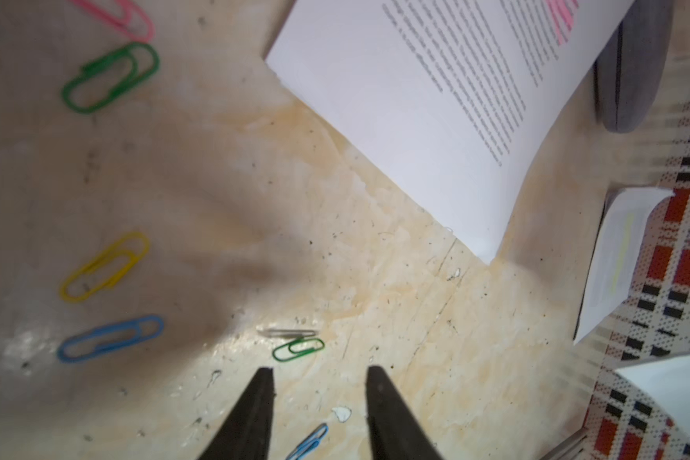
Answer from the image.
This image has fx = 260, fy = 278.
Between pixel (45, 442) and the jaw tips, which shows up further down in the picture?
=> In the picture, pixel (45, 442) appears further down.
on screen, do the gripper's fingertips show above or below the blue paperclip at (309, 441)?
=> In the camera image, the gripper's fingertips are above the blue paperclip at (309, 441).
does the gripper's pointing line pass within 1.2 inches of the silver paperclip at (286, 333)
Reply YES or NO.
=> YES.
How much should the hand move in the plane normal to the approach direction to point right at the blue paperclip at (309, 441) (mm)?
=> It's 5 millimetres left and 74 millimetres down.
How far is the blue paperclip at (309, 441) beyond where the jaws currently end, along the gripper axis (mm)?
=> About 19 millimetres along the axis.
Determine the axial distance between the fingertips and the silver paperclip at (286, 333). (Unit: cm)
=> 2.9 centimetres or so.
